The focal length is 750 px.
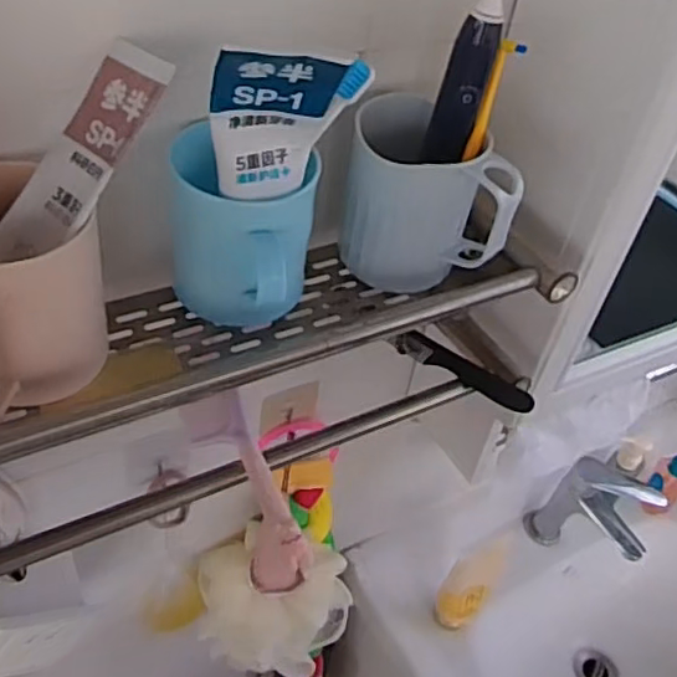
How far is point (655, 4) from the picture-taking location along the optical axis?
41.8cm

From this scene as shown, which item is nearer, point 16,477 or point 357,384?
point 16,477

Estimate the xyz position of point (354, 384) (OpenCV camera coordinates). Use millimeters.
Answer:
(15, 43, 700)

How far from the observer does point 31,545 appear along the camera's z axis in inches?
16.39

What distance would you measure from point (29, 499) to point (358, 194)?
34.0 centimetres

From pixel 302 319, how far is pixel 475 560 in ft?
1.747

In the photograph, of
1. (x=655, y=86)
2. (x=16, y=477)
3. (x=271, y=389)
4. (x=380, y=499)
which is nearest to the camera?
(x=655, y=86)

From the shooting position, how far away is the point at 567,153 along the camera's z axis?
1.641ft

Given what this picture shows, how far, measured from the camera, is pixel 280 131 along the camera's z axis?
38.2cm

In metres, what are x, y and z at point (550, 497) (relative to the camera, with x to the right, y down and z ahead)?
(0.280, 0.210, 1.006)

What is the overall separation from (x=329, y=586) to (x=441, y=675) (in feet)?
0.752

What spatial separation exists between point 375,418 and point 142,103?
258 millimetres

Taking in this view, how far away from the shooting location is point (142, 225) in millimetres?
482

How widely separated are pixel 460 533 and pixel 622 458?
0.253 m

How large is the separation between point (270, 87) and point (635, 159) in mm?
242

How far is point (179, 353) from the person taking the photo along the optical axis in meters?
0.444

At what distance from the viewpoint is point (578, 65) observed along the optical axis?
1.554 ft

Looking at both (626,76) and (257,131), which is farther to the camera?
(626,76)

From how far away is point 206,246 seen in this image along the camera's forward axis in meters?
0.429

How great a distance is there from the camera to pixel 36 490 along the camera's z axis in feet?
1.868

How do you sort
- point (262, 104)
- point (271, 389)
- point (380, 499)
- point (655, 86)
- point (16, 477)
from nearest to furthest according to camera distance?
1. point (262, 104)
2. point (655, 86)
3. point (16, 477)
4. point (271, 389)
5. point (380, 499)

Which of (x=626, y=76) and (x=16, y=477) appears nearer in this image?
(x=626, y=76)

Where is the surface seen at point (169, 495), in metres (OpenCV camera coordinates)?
(-0.101, 0.093, 0.449)
